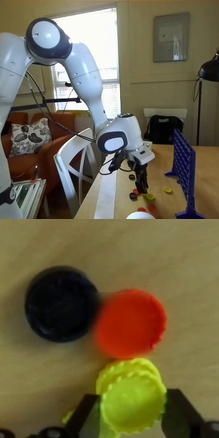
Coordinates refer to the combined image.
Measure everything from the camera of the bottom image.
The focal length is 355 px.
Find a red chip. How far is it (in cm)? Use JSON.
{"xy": [132, 325], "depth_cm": 16.0}
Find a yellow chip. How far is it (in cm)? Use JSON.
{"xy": [134, 404], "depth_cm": 16.6}
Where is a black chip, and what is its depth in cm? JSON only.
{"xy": [61, 304], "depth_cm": 14.8}
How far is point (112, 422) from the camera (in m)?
0.169
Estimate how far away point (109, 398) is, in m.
0.165
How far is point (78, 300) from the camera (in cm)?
14.8
